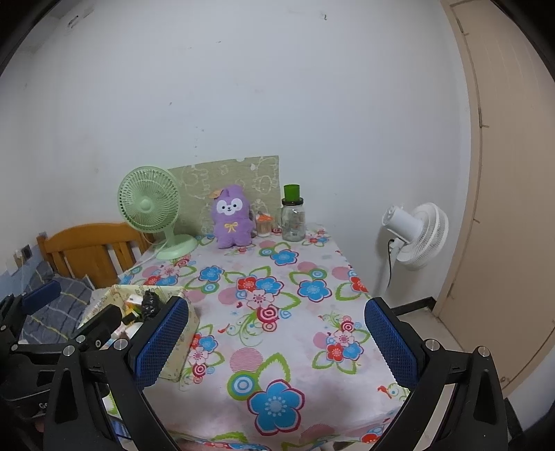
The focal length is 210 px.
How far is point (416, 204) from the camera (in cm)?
85.8
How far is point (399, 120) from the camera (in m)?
0.690
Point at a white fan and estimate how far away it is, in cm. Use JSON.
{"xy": [420, 230], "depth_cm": 68.1}
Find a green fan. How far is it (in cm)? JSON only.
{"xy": [149, 199], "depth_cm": 53.3}
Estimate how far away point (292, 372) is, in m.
0.296
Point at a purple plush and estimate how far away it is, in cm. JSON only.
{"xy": [234, 227], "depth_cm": 69.5}
